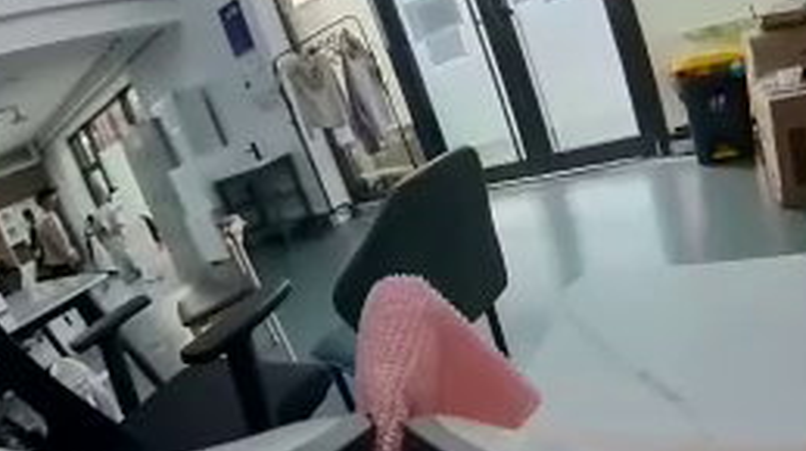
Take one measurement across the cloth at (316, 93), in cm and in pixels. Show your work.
Actual size ≈ 58.1 cm
Endpoints: (300, 57), (332, 128)
Apparent size = √((332 − 300)² + (128 − 57)²) = 78 px
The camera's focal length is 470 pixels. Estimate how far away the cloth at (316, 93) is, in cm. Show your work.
Depth = focal length × actual size / apparent size = 470 × 58.1 / 78 = 350.1 cm
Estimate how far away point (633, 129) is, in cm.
272.1
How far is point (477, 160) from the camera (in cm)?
95.1
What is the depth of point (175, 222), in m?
4.672
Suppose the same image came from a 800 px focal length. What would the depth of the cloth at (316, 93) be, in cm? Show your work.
Depth = focal length × actual size / apparent size = 800 × 58.1 / 78 = 595.9 cm
